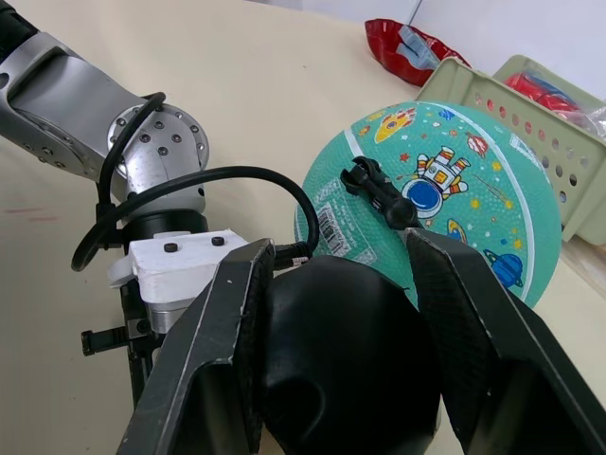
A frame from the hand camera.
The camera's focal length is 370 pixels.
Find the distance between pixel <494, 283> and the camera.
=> 6.8 cm
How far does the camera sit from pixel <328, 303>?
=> 8.0 cm
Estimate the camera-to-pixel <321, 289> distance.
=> 8.3 cm
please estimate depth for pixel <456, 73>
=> 49.1 cm
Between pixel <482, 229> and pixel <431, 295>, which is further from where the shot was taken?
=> pixel <482, 229>
